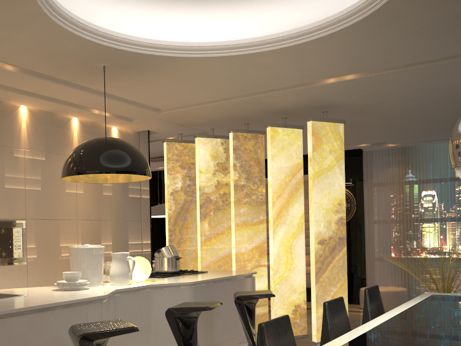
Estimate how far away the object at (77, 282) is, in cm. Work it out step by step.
Opposite edges: (55, 283), (88, 282)
Actual size ≈ 25.0 cm
Apparent size = √((88 - 55)² + (283 - 282)²) = 33 px
Focal length ≈ 550 px
Distance = focal length · actual size / apparent size = 550 · 25.0 / 33 = 416.7 cm
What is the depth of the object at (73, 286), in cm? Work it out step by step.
Opposite edges: (55, 286), (88, 287)
Actual size ≈ 24.5 cm
Apparent size = √((88 - 55)² + (287 - 286)²) = 33 px
Distance = focal length · actual size / apparent size = 550 · 24.5 / 33 = 408.3 cm
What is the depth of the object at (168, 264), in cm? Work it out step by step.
Opposite edges: (154, 264), (180, 264)
Actual size ≈ 25.8 cm
Apparent size = 180 - 154 = 26 px
Distance = focal length · actual size / apparent size = 550 · 25.8 / 26 = 545.8 cm
